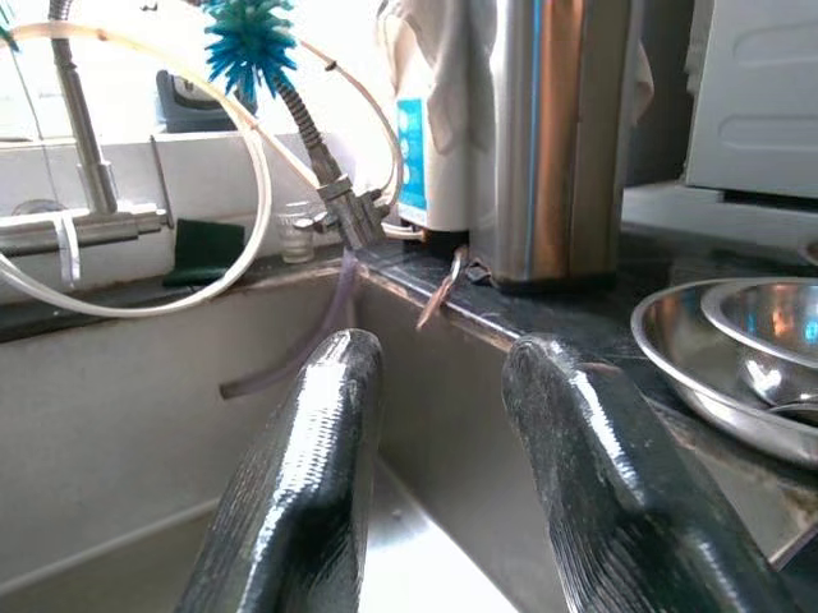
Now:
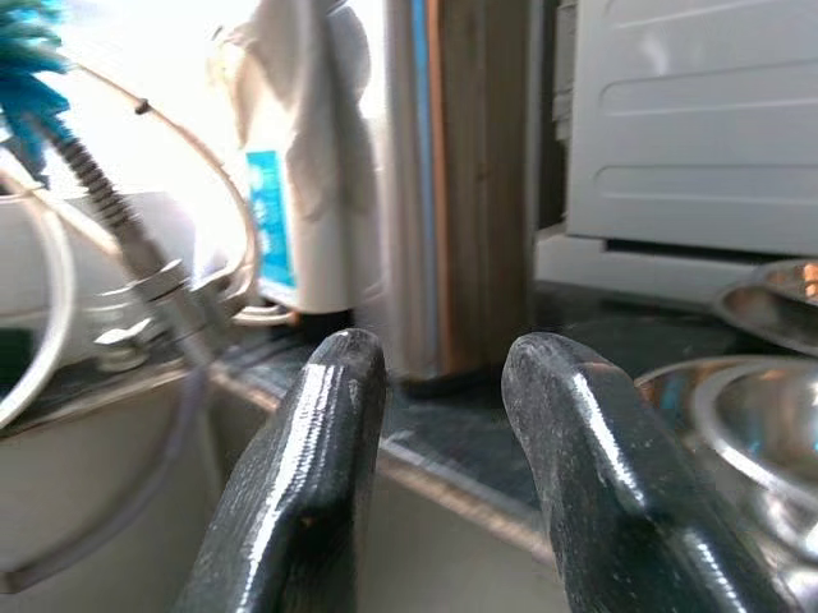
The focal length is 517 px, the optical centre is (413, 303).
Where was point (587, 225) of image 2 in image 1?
[705, 175]
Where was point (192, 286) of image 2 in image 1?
[355, 193]
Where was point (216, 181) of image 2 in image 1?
[375, 122]
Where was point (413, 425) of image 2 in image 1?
[501, 310]
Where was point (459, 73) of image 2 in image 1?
[567, 35]
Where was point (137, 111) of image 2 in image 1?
[326, 68]
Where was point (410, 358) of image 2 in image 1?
[507, 263]
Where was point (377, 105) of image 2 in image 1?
[500, 61]
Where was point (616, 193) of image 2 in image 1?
[738, 144]
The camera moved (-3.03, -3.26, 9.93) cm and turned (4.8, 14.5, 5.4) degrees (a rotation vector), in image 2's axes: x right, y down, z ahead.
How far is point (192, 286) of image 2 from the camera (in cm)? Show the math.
Same point in image 1: (355, 193)
Lens distortion: small
With the camera's turn undone = (355, 193) rotated by (-4.8, -14.5, -5.4) degrees = (209, 245)
Shift in y = 245 − 286 = -41 px
Pixels from centre = 245 − 303 = -58 px
Depth = (focal length × move down − pixels from centre × move ahead) / shift = (517 × (-3.26) − (-58) × 9.93) / (-41) = (-1685.42 − (-575.94)) / (-41) = -1109.48 / (-41) = 27.1 cm
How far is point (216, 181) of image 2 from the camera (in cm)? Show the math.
Same point in image 1: (375, 122)
Lens distortion: small
With the camera's turn undone = (375, 122) rotated by (-4.8, -14.5, -5.4) degrees = (225, 172)
Shift in x = 225 − 216 = 9 px, too small to triangulate
Depth by eye ≈ 33.2 cm
